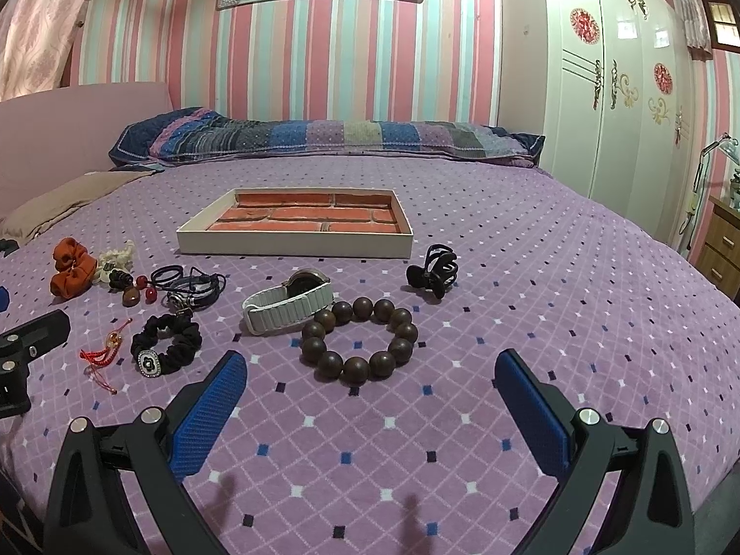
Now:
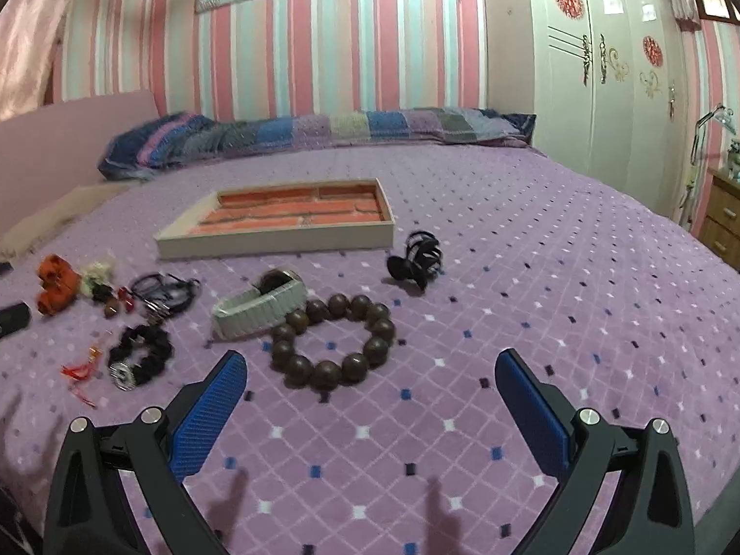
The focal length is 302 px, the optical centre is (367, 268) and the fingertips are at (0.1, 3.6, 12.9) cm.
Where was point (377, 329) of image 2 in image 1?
[402, 331]
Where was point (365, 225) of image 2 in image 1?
[385, 234]
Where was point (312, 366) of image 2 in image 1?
[343, 362]
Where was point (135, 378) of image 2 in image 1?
[160, 365]
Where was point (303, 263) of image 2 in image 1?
[325, 266]
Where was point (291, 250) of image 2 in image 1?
[312, 253]
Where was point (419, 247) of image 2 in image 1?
[438, 259]
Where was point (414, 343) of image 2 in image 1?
[434, 346]
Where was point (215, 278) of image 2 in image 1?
[239, 274]
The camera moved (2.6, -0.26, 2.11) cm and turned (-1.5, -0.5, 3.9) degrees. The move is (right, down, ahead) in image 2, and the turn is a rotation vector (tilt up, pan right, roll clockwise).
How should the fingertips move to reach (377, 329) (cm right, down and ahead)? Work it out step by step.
In image 1: (402, 331)
Lens distortion: small
With the camera's turn undone = (402, 331) rotated by (1.5, 0.5, -3.9) degrees = (408, 320)
Shift in x = 408 - 377 = 31 px
Pixels from centre = 408 - 367 = 41 px
Depth = (focal length × move right - pixels from centre × move ahead) / shift = (302 × 2.6 - 41 × 2.11) / 31 = (785.2 - 86.51) / 31 = 698.69 / 31 = 22.5 cm
Right of the camera = (x - centre x) × depth / focal length = (377 - 367) × 22.5 / 302 = 0.7 cm
Down from the camera = (y - centre y) × depth / focal length = (329 - 268) × 22.5 / 302 = 4.5 cm
From the fingertips = (right, down, depth) - fingertips = (0.7, 4.5, 22.5) - (0.1, 3.6, 12.9) = (0.6, 0.9, 9.6) cm
Would the fingertips close on that exact spot? no
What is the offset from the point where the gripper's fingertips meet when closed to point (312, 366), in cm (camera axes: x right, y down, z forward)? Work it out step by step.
In image 1: (343, 362)
Lens distortion: small
With the camera's turn undone = (343, 362) rotated by (1.5, 0.5, -3.9) degrees = (352, 355)
Shift in x = 352 - 312 = 40 px
Pixels from centre = 352 - 367 = -15 px
Depth = (focal length × move right - pixels from centre × move ahead) / shift = (302 × 2.6 - (-15) × 2.11) / 40 = (785.2 - (-31.65)) / 40 = 816.85 / 40 = 20.4 cm
Right of the camera ≈ -3.9 cm
Down from the camera ≈ 6.9 cm
From the fingertips = (right, down, depth) - fingertips = (-3.9, 6.9, 20.4) - (0.1, 3.6, 12.9) = (-4.0, 3.3, 7.5) cm
Would the fingertips close on that exact spot? no
